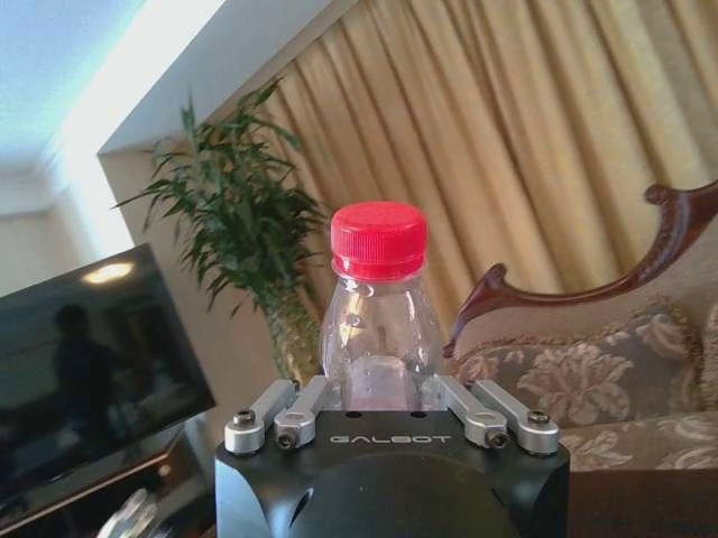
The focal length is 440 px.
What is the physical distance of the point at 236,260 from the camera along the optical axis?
205.6 cm

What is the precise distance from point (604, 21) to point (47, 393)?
299.2 cm

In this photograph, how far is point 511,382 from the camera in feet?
4.54

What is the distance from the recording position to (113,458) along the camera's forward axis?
7.296 feet

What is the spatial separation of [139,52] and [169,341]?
1.43 m

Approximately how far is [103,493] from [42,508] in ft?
0.88

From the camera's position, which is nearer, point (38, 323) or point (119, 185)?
point (38, 323)

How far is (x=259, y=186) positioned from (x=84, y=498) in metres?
1.71

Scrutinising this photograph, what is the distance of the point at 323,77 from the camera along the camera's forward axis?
8.135 feet

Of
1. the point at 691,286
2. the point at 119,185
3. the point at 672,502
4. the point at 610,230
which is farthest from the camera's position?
the point at 119,185

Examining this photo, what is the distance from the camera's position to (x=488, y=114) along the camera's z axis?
2.03 metres

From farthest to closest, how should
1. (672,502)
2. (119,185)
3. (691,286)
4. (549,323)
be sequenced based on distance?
(119,185) → (549,323) → (691,286) → (672,502)

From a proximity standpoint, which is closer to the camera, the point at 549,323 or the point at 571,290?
the point at 549,323

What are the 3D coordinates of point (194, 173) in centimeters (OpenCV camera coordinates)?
(-77.0, -47.8, 210.8)

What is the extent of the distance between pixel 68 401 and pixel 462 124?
7.792 ft

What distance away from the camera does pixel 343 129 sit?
97.91 inches

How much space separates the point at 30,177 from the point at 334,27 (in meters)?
2.30

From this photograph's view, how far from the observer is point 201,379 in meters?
2.33

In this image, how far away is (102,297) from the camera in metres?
2.25

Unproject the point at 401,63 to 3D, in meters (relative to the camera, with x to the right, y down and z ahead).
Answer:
(0.236, -1.063, 2.221)

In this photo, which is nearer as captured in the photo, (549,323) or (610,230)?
(549,323)

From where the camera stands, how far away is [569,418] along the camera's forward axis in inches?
50.62

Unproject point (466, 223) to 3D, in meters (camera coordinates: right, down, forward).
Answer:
(0.570, -0.248, 2.243)
